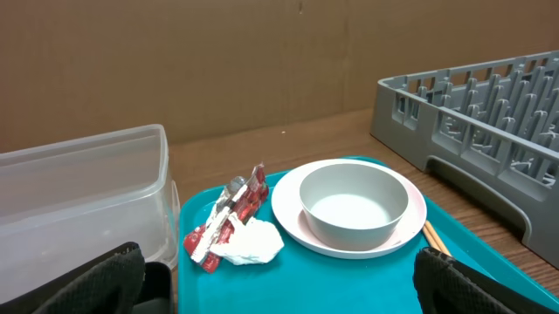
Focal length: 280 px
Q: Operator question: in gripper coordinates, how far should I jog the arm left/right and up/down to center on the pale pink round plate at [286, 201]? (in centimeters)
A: 0.8 cm to the right, 14.0 cm down
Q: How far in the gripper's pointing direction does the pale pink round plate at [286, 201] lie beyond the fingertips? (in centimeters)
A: 23.4 cm
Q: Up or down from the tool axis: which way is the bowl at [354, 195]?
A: down
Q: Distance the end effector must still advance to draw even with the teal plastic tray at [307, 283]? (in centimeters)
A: 12.6 cm
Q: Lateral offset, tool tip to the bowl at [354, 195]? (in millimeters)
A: 98 mm to the right
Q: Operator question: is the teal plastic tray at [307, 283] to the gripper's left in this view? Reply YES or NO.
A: NO
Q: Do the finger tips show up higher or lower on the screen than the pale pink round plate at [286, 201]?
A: lower
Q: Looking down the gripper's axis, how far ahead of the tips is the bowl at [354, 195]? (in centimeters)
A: 24.5 cm
